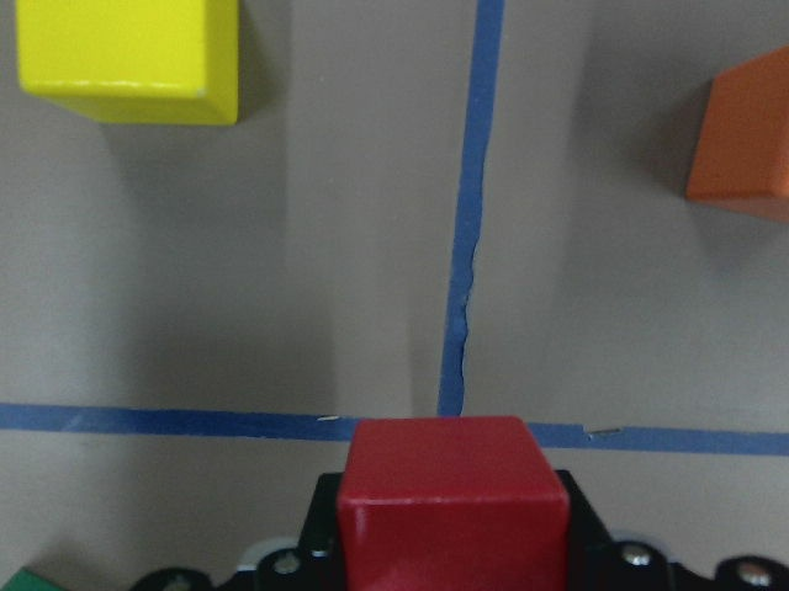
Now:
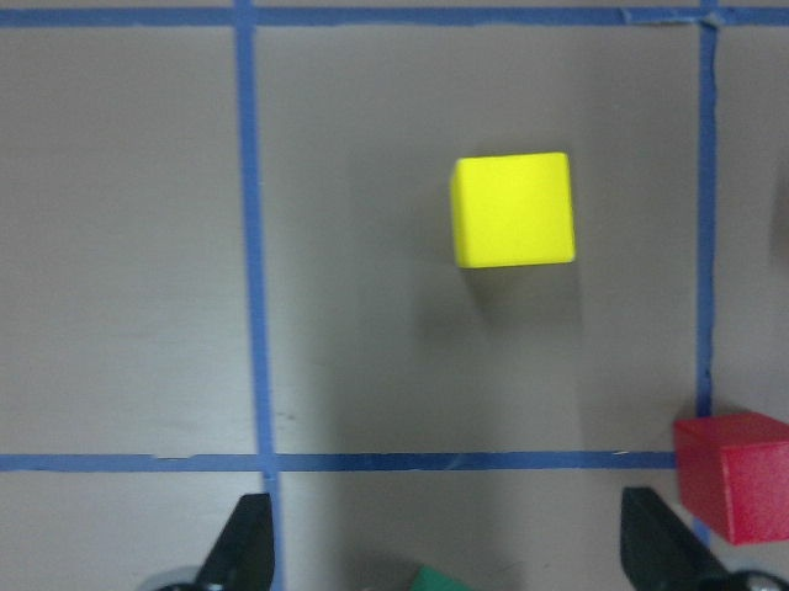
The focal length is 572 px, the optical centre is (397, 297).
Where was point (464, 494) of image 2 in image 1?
[89, 468]
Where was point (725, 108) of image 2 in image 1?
out of view
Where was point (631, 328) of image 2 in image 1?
[357, 237]
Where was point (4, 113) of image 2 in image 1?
out of view
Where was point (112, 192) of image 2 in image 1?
out of view
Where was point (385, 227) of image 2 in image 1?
out of view
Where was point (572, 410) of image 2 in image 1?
[262, 353]
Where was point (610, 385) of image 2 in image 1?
[321, 321]
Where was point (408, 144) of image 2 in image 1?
out of view
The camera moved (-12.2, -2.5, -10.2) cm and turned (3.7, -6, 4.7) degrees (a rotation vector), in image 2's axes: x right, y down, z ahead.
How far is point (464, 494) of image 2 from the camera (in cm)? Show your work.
Same point in image 1: (89, 468)
Lens distortion: small
Without the rotation = (89, 468) rotated by (-3.7, 6, -4.7) degrees = (172, 522)
Disparity in x = 172 - 464 = -292 px
Pixels from centre = 172 - 397 = -225 px
Depth = (focal length * move right - pixels from centre * move ahead) / disparity = (572 * (-12.2) - (-225) * (-10.2)) / (-292) = (-6978.4 - 2295) / (-292) = -9273.4 / (-292) = 31.8 cm
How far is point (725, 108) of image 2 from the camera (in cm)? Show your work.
Same point in image 1: out of view, so can't triangulate
Depth by eye: about 30.4 cm
